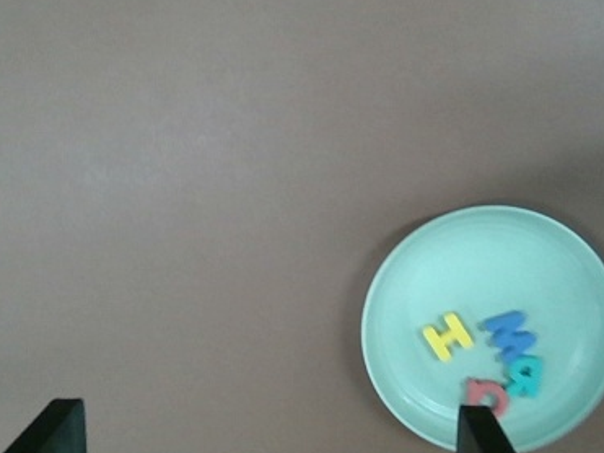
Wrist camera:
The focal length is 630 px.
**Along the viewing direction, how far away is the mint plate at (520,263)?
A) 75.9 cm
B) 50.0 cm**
B) 50.0 cm

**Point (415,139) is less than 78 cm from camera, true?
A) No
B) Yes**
B) Yes

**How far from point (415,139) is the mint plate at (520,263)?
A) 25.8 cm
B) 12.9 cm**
B) 12.9 cm

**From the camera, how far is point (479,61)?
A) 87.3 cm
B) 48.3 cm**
B) 48.3 cm

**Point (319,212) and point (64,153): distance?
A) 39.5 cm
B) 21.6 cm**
B) 21.6 cm

